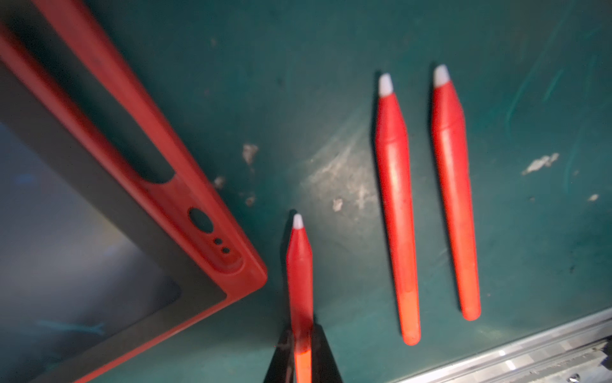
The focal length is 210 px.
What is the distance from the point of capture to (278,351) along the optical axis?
7.7 centimetres

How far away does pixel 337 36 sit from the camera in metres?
0.050

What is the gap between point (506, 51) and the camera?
58mm

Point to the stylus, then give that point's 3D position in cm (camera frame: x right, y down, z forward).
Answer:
(299, 265), at (-0.1, 1.8, 7.2)

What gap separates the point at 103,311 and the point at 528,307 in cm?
20.9

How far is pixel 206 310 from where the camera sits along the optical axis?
3.01 inches

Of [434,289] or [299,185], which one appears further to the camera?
[434,289]

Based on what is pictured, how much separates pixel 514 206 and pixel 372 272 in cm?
6.3

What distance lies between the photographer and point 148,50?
0.045 m

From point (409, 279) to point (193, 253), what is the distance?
8.1 cm

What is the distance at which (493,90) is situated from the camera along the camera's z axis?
0.063m

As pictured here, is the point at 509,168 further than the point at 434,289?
No

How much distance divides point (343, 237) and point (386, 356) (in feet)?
0.292

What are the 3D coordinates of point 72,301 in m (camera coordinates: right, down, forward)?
(-0.071, 0.027, 0.066)

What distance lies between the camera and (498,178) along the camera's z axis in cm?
7.8

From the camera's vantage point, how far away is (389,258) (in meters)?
0.086

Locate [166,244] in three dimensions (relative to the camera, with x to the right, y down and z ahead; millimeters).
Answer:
(-40, 10, 63)

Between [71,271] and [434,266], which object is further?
[434,266]
